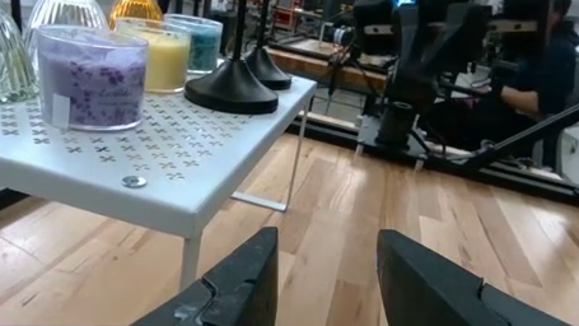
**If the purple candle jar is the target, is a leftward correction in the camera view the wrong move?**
No.

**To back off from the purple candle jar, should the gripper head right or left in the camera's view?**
Right.

